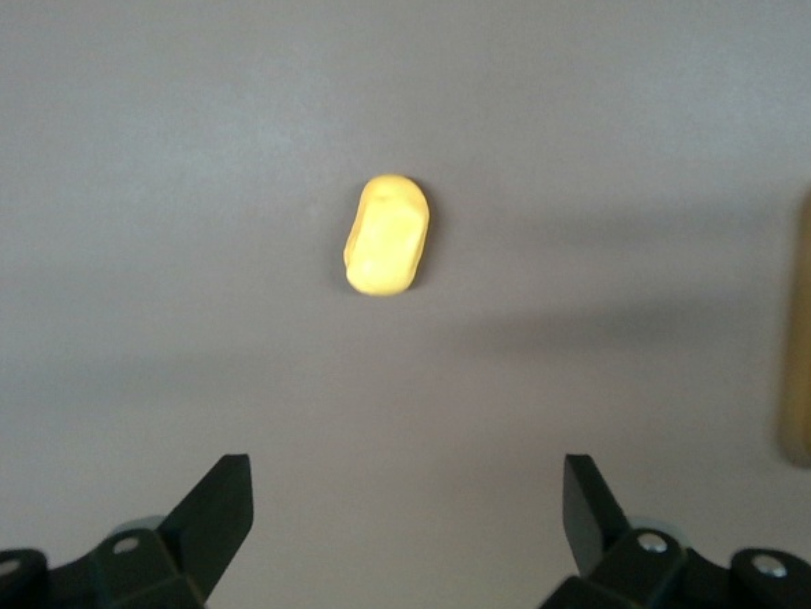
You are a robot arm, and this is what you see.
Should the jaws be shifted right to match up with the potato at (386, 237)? No.
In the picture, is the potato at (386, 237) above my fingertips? Yes.
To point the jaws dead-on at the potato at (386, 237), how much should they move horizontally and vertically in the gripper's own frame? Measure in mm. 31 mm left, 80 mm up.
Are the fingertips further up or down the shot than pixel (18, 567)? Up.
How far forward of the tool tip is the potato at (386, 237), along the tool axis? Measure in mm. 233 mm.
